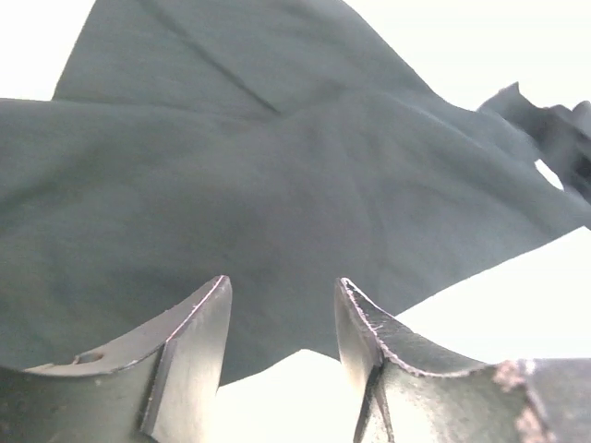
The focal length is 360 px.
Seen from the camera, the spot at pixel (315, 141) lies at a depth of 256 millimeters.
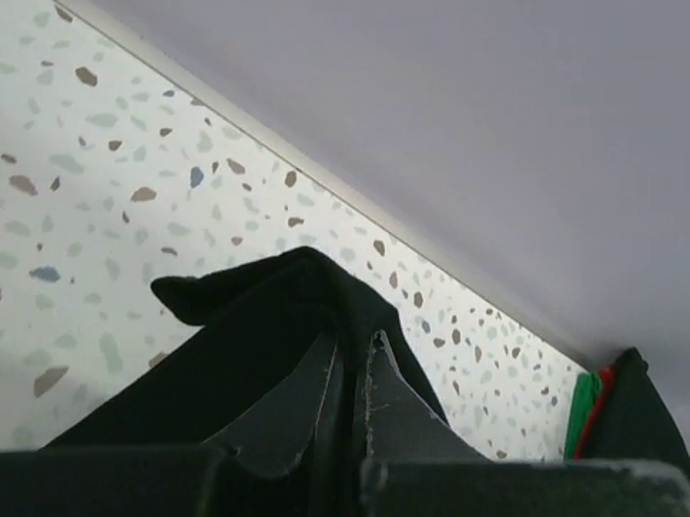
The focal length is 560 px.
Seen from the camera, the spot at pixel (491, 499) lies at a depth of 32 millimeters.
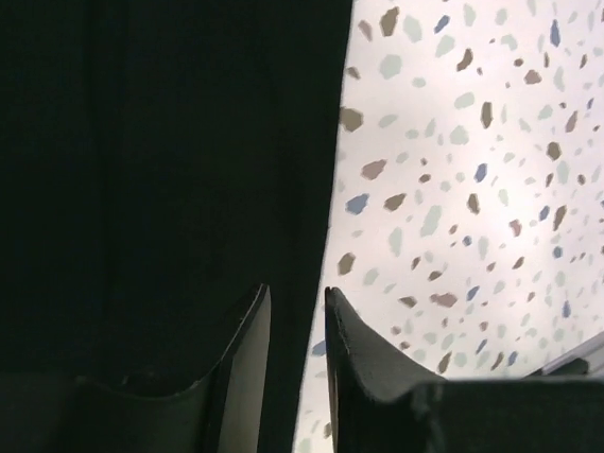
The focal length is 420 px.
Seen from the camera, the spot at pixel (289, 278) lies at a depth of 263 millimeters.
